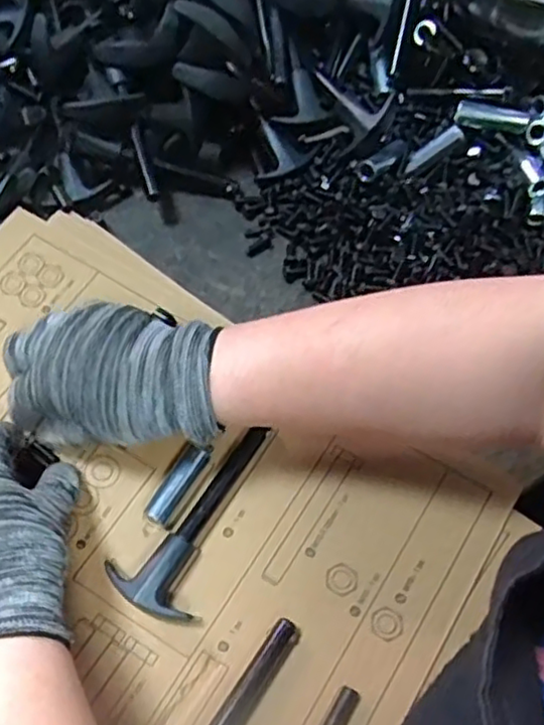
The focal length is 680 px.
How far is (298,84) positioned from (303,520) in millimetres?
322

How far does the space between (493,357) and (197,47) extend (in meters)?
0.326

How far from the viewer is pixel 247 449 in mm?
392

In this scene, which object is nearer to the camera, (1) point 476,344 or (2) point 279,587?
(1) point 476,344

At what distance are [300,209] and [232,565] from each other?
0.882ft

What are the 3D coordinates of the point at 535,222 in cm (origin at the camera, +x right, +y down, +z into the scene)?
(19.5, -10.1, 52.3)

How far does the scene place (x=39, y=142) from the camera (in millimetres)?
547

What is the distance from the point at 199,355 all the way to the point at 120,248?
174 millimetres

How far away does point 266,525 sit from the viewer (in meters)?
0.385

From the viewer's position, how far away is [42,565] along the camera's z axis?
1.002ft

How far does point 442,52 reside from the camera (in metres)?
0.532

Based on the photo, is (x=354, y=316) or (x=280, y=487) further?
(x=280, y=487)

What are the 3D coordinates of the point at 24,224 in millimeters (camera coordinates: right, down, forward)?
(-172, -93, 485)

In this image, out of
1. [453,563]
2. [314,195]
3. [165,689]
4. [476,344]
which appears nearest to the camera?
[476,344]

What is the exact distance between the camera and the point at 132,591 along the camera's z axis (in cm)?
34.9

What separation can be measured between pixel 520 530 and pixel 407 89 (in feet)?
1.094

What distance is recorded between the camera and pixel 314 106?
1.706ft

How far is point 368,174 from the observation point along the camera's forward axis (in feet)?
1.661

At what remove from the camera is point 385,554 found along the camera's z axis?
1.234 feet

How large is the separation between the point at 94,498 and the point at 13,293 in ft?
0.515

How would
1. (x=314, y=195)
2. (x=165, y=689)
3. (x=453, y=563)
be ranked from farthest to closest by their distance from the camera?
(x=314, y=195), (x=453, y=563), (x=165, y=689)

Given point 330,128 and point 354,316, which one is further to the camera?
point 330,128

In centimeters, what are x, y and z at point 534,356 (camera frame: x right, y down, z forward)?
(11.3, -0.1, 29.7)
